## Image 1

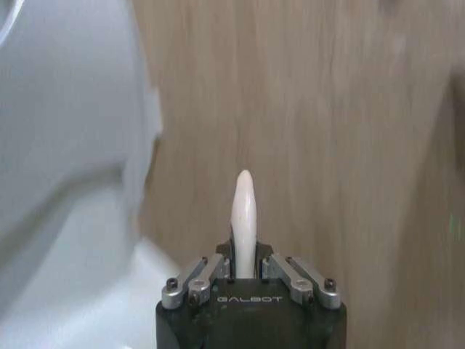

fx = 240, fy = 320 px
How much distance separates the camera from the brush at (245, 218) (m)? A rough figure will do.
0.18 metres.
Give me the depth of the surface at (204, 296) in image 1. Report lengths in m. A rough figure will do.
0.12 metres.
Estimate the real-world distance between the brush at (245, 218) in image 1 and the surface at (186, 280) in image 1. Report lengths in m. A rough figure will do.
0.06 metres.
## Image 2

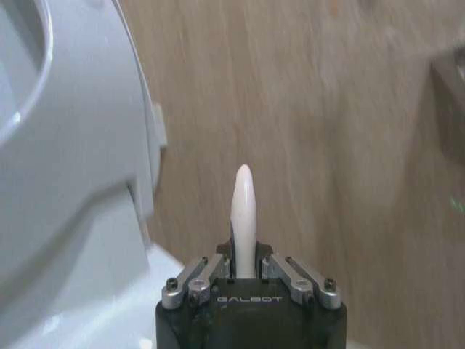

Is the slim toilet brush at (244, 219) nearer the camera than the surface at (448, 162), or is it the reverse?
The slim toilet brush at (244, 219).
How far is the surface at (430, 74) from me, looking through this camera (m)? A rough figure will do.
0.36 metres.
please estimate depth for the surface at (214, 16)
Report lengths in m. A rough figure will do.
0.48 metres.
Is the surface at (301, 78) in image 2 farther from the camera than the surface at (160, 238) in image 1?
Nope.
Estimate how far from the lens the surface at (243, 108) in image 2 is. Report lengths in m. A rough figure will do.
0.47 metres.
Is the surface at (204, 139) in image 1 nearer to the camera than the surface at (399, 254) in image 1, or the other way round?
The surface at (399, 254) in image 1.
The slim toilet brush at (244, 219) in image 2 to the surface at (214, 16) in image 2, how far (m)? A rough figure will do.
0.40 metres.
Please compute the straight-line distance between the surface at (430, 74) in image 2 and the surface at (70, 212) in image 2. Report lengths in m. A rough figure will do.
0.51 metres.
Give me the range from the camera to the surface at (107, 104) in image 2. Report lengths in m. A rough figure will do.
0.23 metres.
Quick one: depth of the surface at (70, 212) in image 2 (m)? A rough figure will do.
0.22 metres.
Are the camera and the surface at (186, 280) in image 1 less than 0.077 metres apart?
Nope.
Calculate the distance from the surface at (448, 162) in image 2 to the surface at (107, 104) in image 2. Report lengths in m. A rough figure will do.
0.49 metres.
